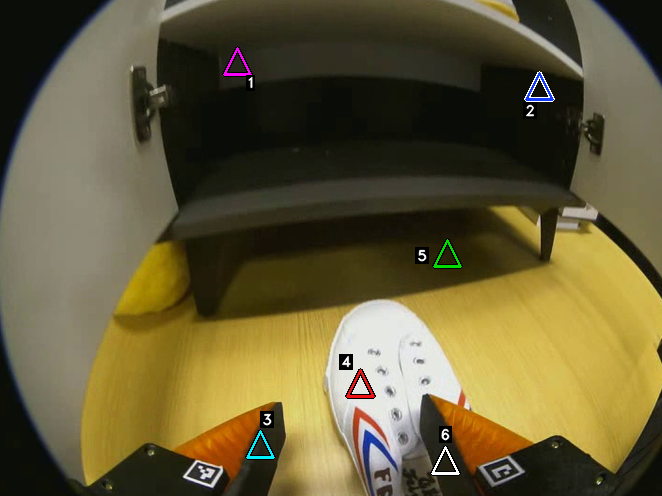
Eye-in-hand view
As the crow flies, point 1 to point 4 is 405 millimetres.
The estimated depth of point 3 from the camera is 98 millimetres.
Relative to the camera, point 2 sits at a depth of 269 millimetres.
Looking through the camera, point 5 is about 343 millimetres away.
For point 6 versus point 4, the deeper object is point 4.
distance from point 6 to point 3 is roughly 78 millimetres
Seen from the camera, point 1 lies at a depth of 295 millimetres.
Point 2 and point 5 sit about 295 millimetres from each other.
